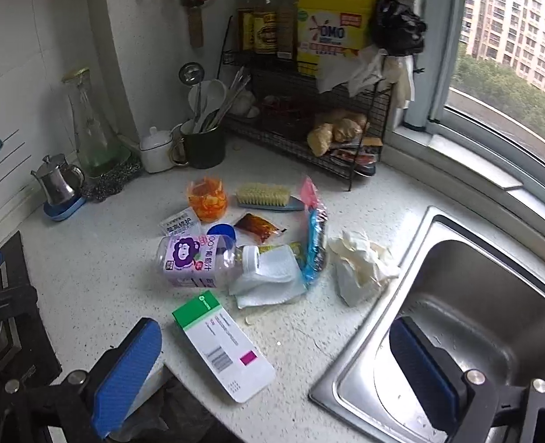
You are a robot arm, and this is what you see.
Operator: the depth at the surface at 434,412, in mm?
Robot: 58 mm.
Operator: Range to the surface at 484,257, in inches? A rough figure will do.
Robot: 14 in.
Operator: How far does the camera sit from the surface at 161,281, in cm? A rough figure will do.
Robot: 34 cm.
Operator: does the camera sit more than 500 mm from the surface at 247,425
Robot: No.
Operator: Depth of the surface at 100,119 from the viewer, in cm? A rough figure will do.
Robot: 45 cm.
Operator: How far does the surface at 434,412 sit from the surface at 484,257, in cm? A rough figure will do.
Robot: 45 cm.
